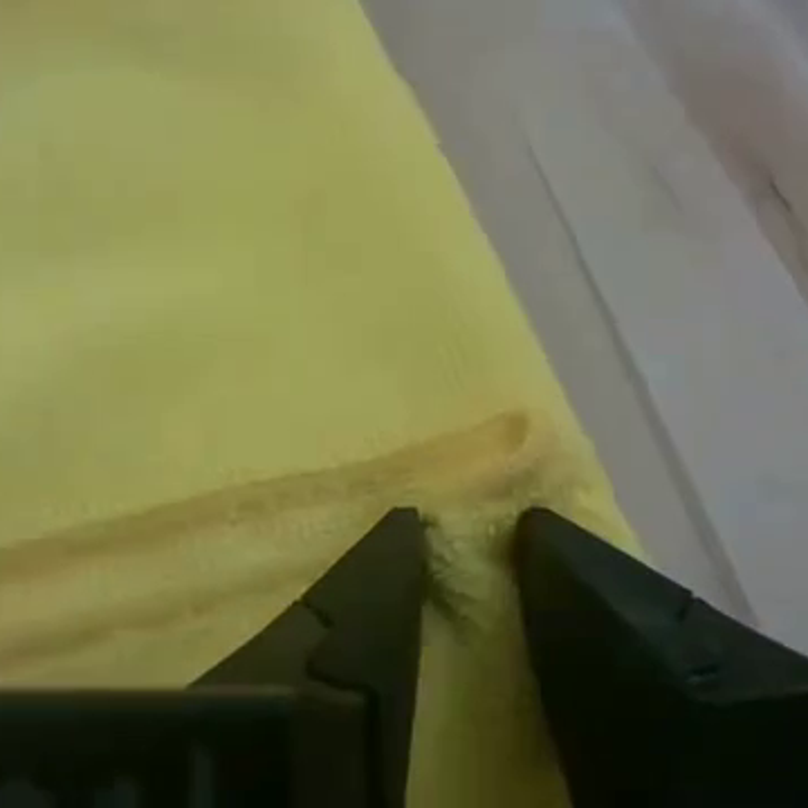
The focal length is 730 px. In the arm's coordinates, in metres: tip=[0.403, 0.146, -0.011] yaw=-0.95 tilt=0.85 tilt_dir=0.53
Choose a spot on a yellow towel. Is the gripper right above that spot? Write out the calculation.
Yellow towel: at (461, 539)
Spot straight below the gripper: (468, 534)
Offset right in the picture ≈ -0.001 m
Offset up in the picture ≈ 0.000 m
Picture right, in the arm's axes = (cos(yaw), sin(yaw)) = (cos(-0.95), sin(-0.95)) = (0.582, -0.813)
Picture up, in the arm's axes = (-sin(yaw), cos(yaw)) = (0.813, 0.582)
Move = offset right × picture right + offset up × picture up = -0.001 × (0.582, -0.813) + 0.000 × (0.813, 0.582) = (-0.001, 0.001) m
New position = tip + move = (0.403, 0.146) + (-0.001, 0.001) = (0.402, 0.147) m
Distance to move = √((-0.001)² + 0.001²) = 0.001 m
Lined up (within 0.02 m)? 0.001 < 0.02, so yes
